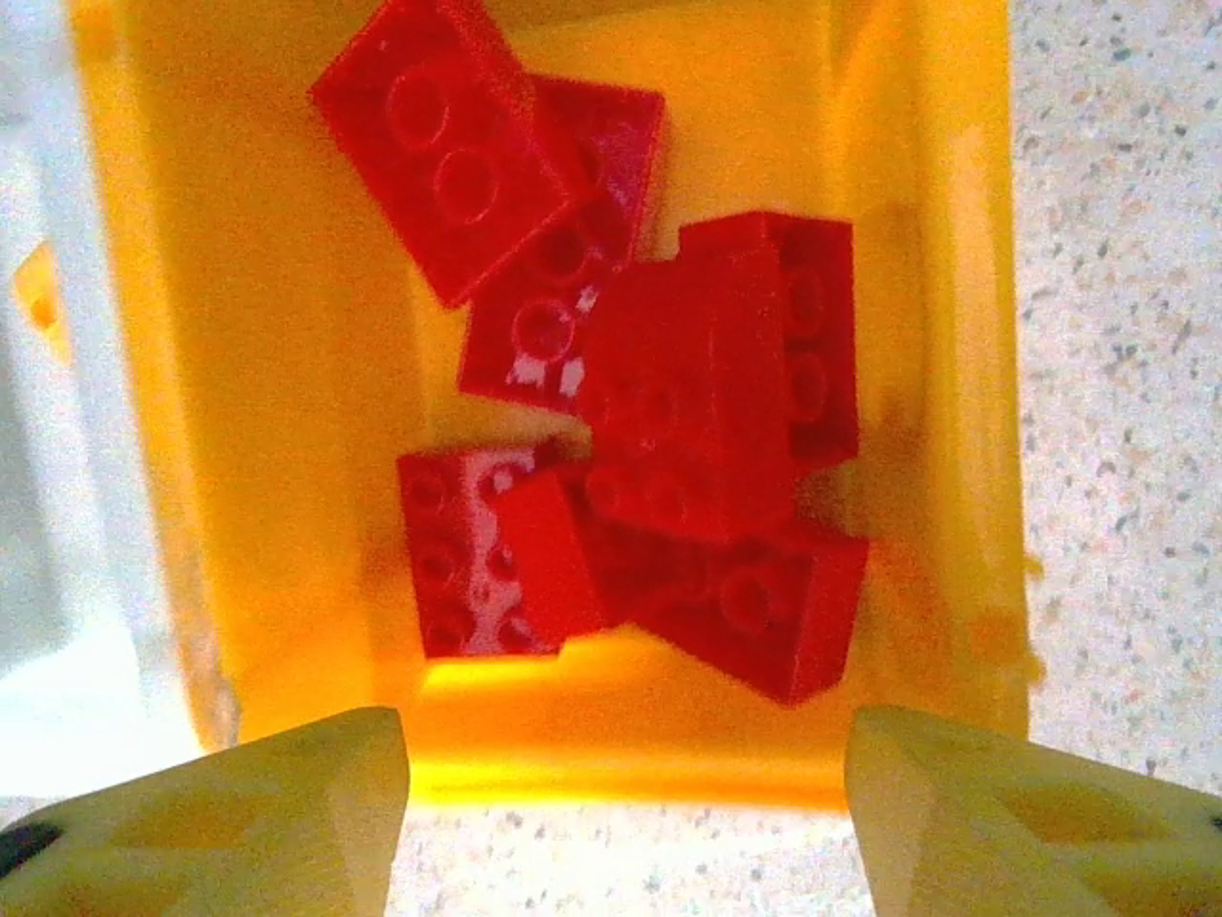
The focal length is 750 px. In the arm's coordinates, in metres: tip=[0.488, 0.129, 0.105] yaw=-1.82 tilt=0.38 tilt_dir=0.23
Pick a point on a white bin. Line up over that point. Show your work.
White bin: pixel (39, 497)
Spot straight below the gripper: (674, 610)
Gap right in the image ~ -0.178 m
Gap up in the image ~ 0.015 m
Image right, in the arm's axes = (cos(yaw), sin(yaw)) = (cos(-1.82), sin(-1.82)) = (-0.247, -0.969)
Image up, in the arm's axes = (-sin(yaw), cos(yaw)) = (0.969, -0.247)
Move = gap right * image right + gap up * image up = -0.178 * (-0.247, -0.969) + 0.015 * (0.969, -0.247) = (0.059, 0.169) m
New position = tip + move = (0.488, 0.129) + (0.059, 0.169) = (0.547, 0.298) m
Distance to move = sqrt(0.059**2 + 0.169**2) = 0.179 m
Lined up to begin with (within 0.02 m)? 0.179 >= 0.02, so no
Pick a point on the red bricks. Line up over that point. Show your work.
Red bricks: pixel (669, 440)
Spot straight below the gripper: (674, 610)
Gap right in the image ~ 0.001 m
Gap up in the image ~ 0.034 m
Image right, in the arm's axes = (cos(yaw), sin(yaw)) = (cos(-1.82), sin(-1.82)) = (-0.247, -0.969)
Image up, in the arm's axes = (-sin(yaw), cos(yaw)) = (0.969, -0.247)
Move = gap right * image right + gap up * image up = 0.001 * (-0.247, -0.969) + 0.034 * (0.969, -0.247) = (0.033, -0.009) m
New position = tip + move = (0.488, 0.129) + (0.033, -0.009) = (0.521, 0.120) m
Distance to move = sqrt(0.033**2 + (-0.009)**2) = 0.034 m
Lined up to begin with (within 0.02 m)? 0.034 >= 0.02, so no
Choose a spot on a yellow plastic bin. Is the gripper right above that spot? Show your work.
Yellow plastic bin: pixel (936, 287)
Spot straight below the gripper: (674, 610)
Gap right in the image ~ 0.039 m
Gap up in the image ~ 0.056 m
Image right, in the arm's axes = (cos(yaw), sin(yaw)) = (cos(-1.82), sin(-1.82)) = (-0.247, -0.969)
Image up, in the arm's axes = (-sin(yaw), cos(yaw)) = (0.969, -0.247)
Move = gap right * image right + gap up * image up = 0.039 * (-0.247, -0.969) + 0.056 * (0.969, -0.247) = (0.045, -0.052) m
New position = tip + move = (0.488, 0.129) + (0.045, -0.052) = (0.533, 0.077) m
Distance to move = sqrt(0.045**2 + (-0.052)**2) = 0.069 m
Lined up (within 0.02 m)? 0.069 >= 0.02, so no
